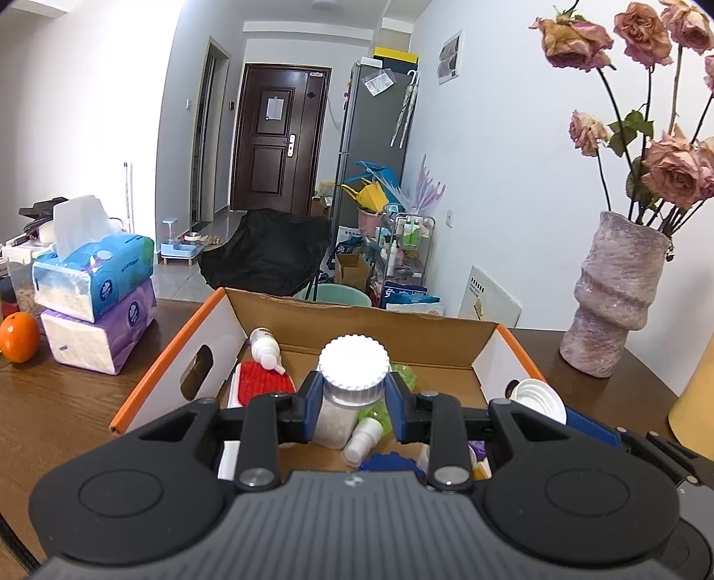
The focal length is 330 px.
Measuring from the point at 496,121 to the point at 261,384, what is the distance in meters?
1.487

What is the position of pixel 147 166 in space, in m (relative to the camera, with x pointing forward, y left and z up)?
(2.060, 1.595, 1.010)

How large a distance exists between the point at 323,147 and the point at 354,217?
191.2cm

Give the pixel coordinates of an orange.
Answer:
(18, 337)

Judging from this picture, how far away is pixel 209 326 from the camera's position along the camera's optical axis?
30.7 centimetres

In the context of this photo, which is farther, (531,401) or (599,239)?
(599,239)

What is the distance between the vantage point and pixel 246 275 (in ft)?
4.847

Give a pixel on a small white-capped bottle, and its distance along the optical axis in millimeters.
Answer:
(353, 373), 155 millimeters

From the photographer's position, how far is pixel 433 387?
362 mm

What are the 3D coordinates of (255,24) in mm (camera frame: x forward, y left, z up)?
(3108, 1301, 3545)

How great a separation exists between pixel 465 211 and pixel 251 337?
1.439 meters

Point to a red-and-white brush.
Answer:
(263,384)

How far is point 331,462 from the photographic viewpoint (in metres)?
0.252

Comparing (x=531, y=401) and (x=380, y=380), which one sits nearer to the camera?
(x=380, y=380)

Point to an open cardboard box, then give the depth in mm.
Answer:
(371, 326), 376 mm

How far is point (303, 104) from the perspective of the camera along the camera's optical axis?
3.901m

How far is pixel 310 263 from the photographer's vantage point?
1.511 metres

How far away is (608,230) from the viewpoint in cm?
36.7

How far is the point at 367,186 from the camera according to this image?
247.1 cm

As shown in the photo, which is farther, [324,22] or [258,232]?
[324,22]

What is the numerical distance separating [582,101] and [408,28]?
2.960 metres
